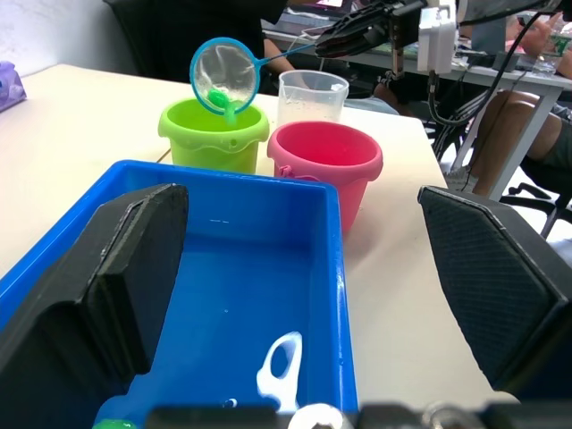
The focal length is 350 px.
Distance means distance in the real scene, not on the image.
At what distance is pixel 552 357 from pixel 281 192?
23.8cm

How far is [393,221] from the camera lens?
37.8 centimetres

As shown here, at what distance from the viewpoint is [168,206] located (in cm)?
8.0

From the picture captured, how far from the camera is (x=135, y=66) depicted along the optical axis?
3.124ft

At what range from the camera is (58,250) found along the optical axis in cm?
21.2

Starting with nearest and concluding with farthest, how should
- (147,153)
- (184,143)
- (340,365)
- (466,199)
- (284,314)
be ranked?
1. (466,199)
2. (340,365)
3. (284,314)
4. (184,143)
5. (147,153)

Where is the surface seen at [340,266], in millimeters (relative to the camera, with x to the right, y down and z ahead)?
(34, 32, 210)

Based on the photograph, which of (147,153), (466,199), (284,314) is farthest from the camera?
(147,153)

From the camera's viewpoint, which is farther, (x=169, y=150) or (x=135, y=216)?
(x=169, y=150)

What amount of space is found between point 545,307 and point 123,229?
74mm

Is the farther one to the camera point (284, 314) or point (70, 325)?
point (284, 314)

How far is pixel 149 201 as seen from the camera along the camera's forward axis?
0.072 metres

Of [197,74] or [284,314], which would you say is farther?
[197,74]

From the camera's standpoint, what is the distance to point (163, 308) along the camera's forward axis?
0.077m

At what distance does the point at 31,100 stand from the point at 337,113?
0.517 metres

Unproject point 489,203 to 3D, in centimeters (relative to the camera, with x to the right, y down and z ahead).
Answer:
(4.5, -0.2, 7.4)

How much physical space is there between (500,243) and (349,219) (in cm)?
27.5

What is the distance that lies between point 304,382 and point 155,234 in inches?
6.68

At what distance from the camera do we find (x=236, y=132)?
0.322 meters

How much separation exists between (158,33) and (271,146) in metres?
0.753

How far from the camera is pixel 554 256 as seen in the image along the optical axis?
0.200 ft

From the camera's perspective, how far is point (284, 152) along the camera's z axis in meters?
0.305

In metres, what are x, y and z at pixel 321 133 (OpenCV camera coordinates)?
(0.040, -0.084, 0.366)
